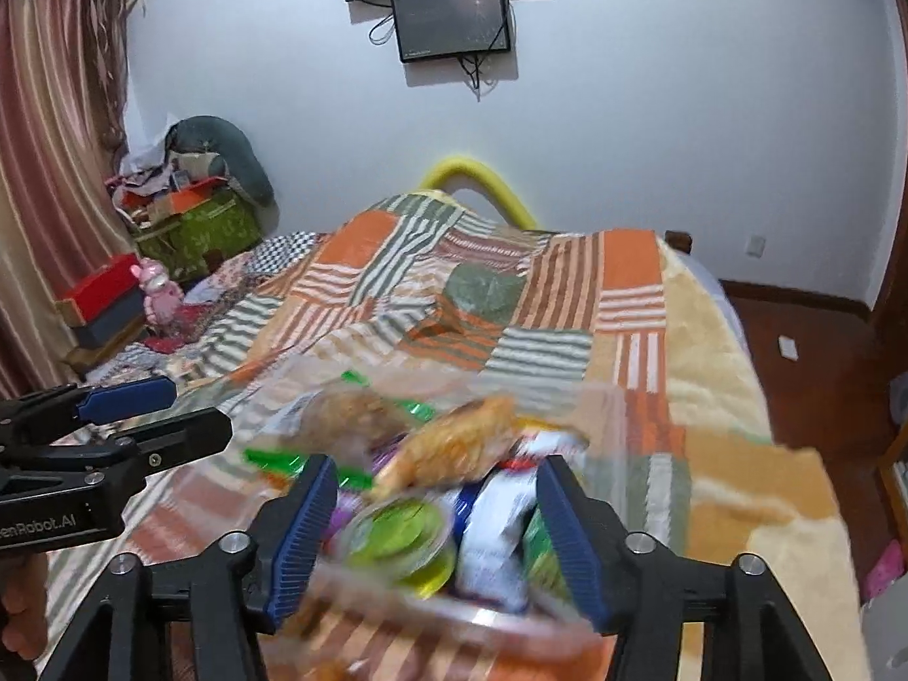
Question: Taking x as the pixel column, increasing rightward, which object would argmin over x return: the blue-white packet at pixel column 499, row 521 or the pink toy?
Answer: the pink toy

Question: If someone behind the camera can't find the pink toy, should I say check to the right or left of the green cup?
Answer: left

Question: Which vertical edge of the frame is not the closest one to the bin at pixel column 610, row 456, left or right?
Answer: left

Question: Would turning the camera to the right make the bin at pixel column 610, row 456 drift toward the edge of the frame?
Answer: no

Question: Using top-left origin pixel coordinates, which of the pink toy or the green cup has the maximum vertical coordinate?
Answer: the green cup

